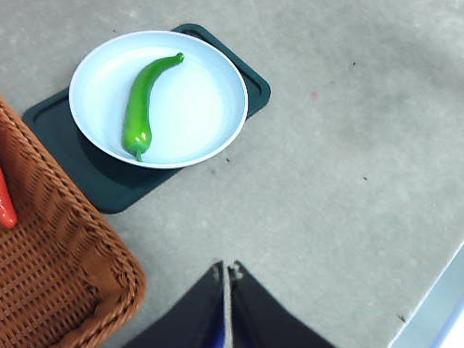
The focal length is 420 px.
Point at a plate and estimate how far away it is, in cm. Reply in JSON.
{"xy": [198, 98], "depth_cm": 52.2}
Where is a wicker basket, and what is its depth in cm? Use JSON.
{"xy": [47, 286], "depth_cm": 38.3}
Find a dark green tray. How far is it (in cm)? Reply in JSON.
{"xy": [112, 184], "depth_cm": 45.0}
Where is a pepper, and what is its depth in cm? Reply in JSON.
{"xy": [137, 138], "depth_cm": 45.1}
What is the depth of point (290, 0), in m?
0.638
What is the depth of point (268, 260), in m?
0.438
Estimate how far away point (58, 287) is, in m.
0.384
